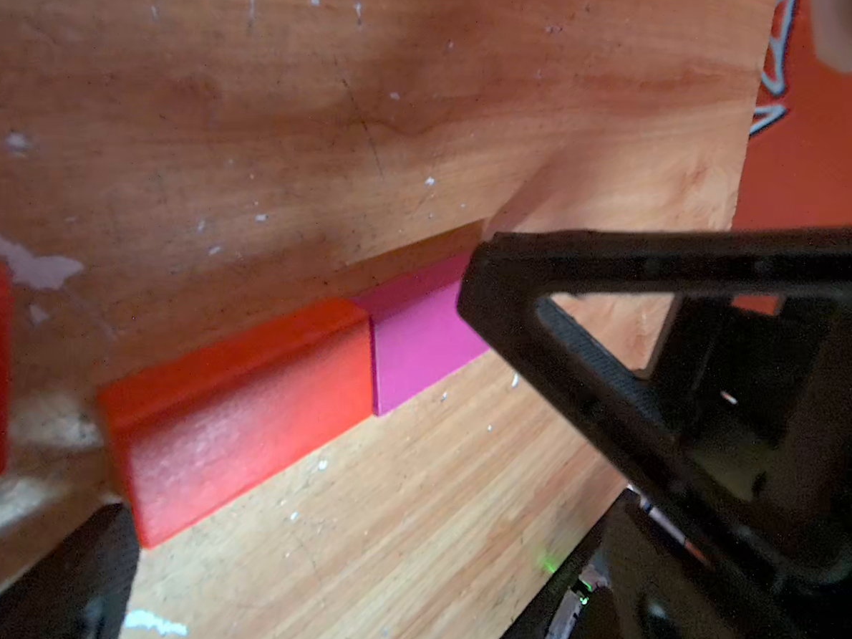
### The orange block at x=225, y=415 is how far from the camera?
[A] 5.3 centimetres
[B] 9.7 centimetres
[B]

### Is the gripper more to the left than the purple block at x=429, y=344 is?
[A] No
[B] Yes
[B]

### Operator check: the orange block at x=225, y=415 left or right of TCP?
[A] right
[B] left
[B]

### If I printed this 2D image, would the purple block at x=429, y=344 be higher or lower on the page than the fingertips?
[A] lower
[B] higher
[B]

